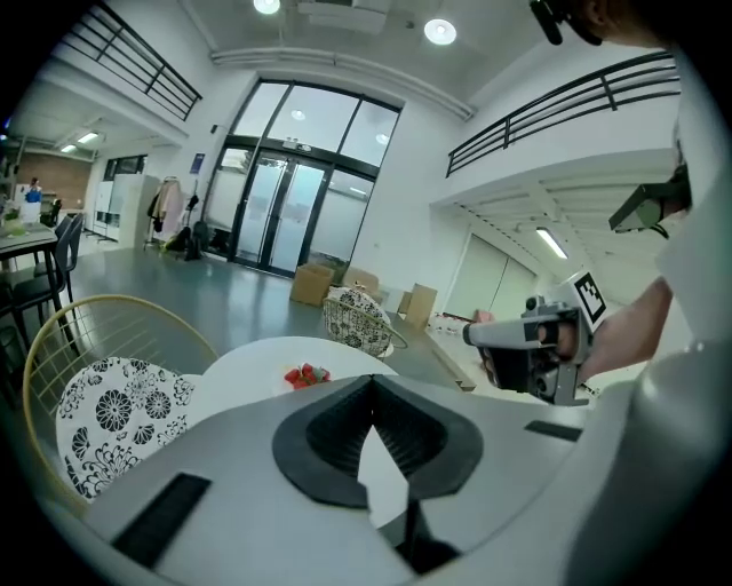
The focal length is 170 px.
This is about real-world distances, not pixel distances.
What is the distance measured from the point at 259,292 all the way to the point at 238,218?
6.184 ft

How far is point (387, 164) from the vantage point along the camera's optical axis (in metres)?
3.001

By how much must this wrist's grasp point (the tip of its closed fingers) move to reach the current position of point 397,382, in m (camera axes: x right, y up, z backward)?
(0.009, -0.002, 0.012)

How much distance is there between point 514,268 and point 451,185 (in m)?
3.423

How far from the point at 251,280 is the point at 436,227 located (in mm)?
3808

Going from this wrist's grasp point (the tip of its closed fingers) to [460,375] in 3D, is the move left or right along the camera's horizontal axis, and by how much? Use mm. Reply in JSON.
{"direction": "right", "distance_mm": 1190}

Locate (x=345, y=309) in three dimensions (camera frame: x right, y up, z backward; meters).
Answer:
(-0.107, -0.079, -0.784)

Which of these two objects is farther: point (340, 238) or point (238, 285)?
point (340, 238)

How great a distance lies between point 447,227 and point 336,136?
3.051m

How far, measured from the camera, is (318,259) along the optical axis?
346.5 cm

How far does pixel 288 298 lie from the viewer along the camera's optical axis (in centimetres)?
267.3

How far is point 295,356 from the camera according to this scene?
0.417 metres

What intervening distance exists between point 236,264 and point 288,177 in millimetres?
2136

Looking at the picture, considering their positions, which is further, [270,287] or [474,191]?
[270,287]

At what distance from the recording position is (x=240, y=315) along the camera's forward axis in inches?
70.04

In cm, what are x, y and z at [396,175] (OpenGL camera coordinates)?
(53.7, 234.2, -307.9)

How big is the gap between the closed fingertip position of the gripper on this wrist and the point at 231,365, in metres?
0.377

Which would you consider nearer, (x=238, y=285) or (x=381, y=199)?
(x=238, y=285)

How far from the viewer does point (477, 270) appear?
13.051 ft

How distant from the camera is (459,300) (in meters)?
4.084

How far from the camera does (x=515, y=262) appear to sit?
4.217m

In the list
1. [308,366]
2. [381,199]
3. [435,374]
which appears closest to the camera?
[308,366]

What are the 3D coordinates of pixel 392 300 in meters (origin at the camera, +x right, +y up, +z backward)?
(0.491, -0.170, -3.609)

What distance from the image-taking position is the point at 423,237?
3472 millimetres

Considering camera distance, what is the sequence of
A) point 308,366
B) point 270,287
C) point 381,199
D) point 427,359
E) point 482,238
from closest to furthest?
point 308,366, point 427,359, point 270,287, point 381,199, point 482,238

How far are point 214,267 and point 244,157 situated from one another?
2.416m

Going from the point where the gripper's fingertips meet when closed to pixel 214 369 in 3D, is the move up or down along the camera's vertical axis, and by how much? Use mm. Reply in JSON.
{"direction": "down", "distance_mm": 106}
